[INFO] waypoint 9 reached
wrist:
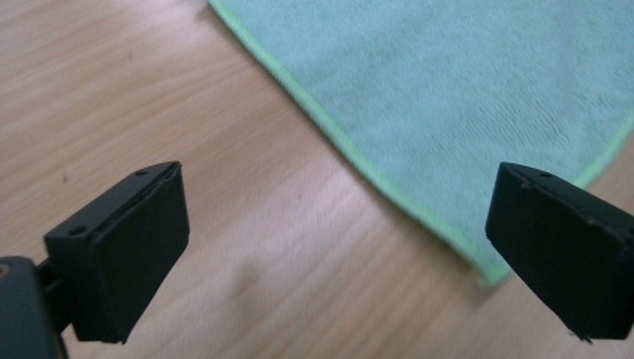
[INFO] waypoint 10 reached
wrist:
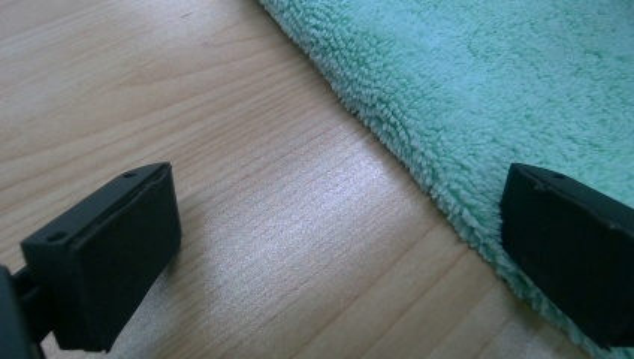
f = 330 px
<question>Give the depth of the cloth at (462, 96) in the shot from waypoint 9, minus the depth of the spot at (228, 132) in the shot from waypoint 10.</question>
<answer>6.4cm.</answer>
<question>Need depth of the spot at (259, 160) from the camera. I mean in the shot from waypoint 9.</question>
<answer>Approx. 15.7cm.</answer>
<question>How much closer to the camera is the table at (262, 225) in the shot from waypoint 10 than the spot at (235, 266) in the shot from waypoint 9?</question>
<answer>3.8cm.</answer>
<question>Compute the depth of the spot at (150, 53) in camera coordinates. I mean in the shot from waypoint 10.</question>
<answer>Approx. 12.2cm.</answer>
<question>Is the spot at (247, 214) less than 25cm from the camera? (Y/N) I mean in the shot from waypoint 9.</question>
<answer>Y.</answer>
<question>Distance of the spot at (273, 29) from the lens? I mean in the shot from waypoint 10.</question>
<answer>Approx. 12.8cm.</answer>
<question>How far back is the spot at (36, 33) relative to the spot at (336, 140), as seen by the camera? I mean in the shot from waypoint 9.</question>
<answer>Approx. 3.3cm.</answer>
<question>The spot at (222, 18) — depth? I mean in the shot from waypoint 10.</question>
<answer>Approx. 13.0cm.</answer>
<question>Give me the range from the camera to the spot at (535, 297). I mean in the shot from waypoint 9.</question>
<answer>Approx. 13.1cm.</answer>
